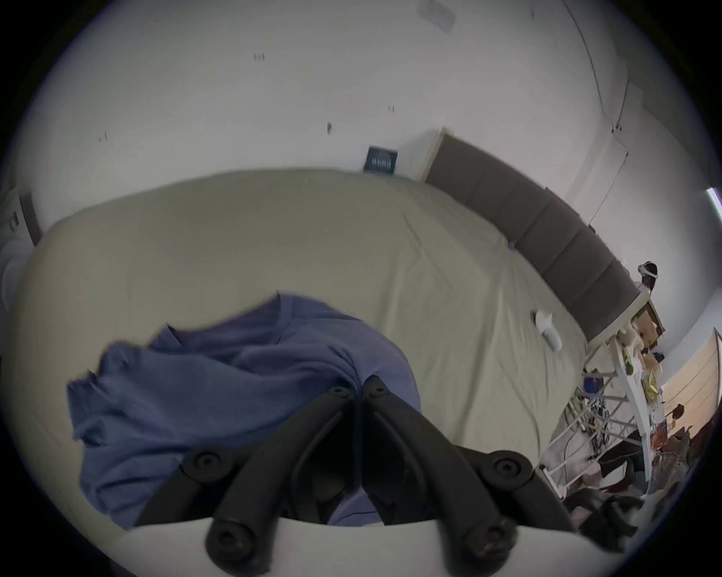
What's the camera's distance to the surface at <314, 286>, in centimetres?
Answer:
Approx. 34.4 centimetres.
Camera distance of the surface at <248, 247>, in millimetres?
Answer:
Approx. 360 millimetres.
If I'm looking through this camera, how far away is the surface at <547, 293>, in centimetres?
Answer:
Approx. 55.5 centimetres.
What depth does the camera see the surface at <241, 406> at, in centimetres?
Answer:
Approx. 16.5 centimetres.
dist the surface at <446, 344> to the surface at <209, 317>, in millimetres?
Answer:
Approx. 373 millimetres.
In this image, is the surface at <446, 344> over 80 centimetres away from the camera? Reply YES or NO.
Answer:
NO.
